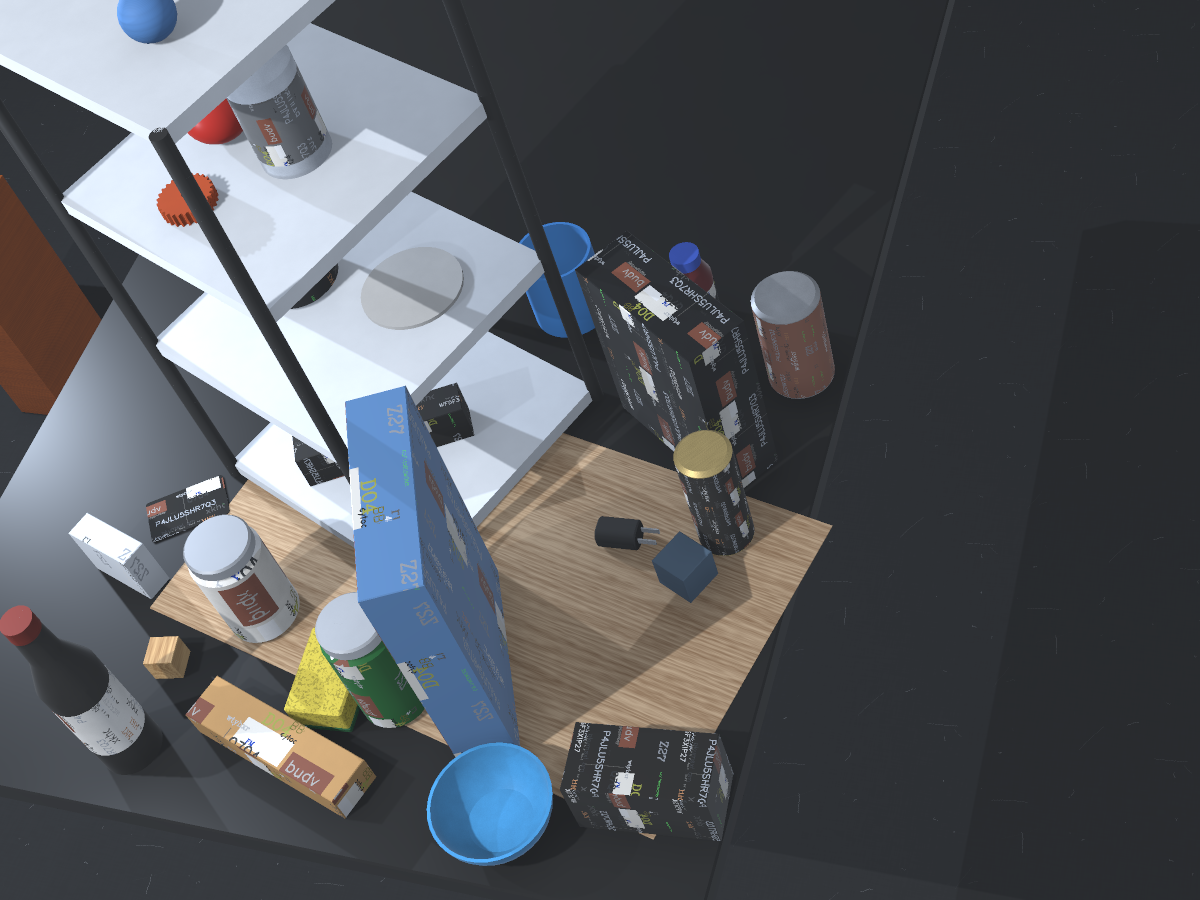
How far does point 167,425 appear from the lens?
75.26 inches

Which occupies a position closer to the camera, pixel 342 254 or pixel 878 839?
pixel 342 254

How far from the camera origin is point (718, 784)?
1.458 metres

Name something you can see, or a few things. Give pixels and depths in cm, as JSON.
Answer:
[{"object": "card", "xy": [187, 508], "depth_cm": 183.1}, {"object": "bowl", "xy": [490, 804], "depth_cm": 154.1}]

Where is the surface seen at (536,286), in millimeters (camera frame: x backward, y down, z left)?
(-1799, -167, 65)

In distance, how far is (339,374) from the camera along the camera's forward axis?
160.2 centimetres

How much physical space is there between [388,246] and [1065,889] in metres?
1.260

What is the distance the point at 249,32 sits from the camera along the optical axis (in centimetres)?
128.1

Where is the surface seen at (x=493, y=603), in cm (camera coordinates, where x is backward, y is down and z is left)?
(-162.3, 14.1, 9.8)

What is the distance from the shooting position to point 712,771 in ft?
4.712

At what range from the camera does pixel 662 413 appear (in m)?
1.681

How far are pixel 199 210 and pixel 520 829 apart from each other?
598 millimetres

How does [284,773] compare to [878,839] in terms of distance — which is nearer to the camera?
[284,773]

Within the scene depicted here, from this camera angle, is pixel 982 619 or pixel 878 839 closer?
pixel 878 839

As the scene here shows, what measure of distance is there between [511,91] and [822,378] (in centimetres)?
62.5

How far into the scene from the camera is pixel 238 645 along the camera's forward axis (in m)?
1.712

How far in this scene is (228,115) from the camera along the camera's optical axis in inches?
58.56

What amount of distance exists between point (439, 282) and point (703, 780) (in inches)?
20.73
